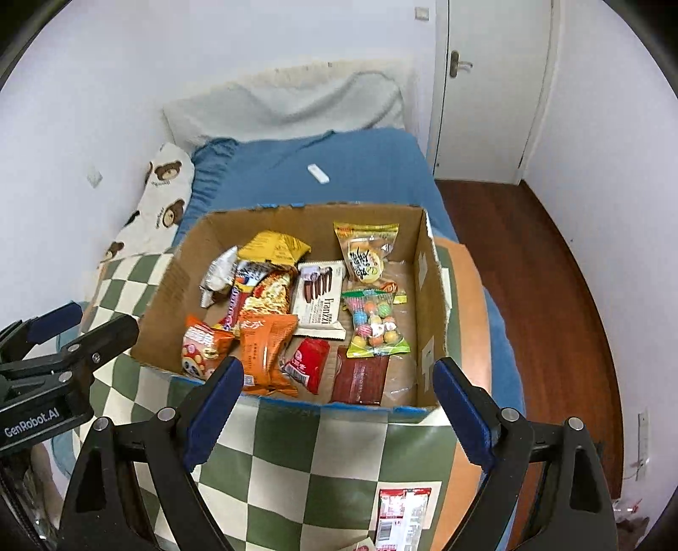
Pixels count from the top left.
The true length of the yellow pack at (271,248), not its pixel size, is 92 mm.
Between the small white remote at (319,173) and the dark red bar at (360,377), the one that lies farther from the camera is the small white remote.
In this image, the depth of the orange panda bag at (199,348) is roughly 292 mm.
